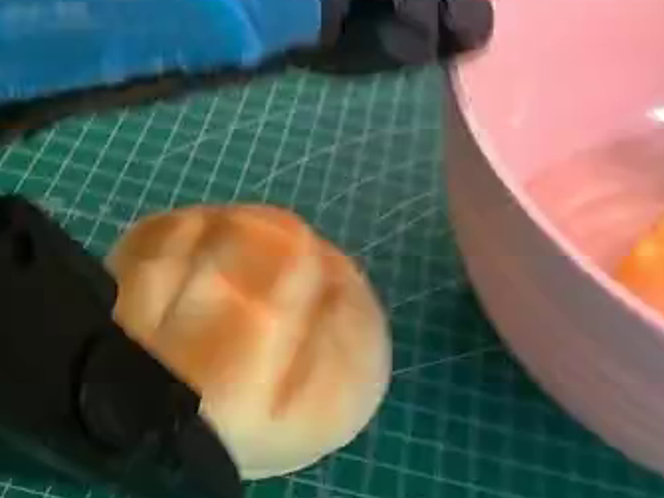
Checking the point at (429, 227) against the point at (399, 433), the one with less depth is the point at (399, 433).
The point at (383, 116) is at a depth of 30.3 cm.
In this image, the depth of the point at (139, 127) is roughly 27.4 cm.
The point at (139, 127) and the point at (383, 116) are 9.3 cm apart.
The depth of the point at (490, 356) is 24.0 cm.
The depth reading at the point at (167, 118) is 28.0 cm.
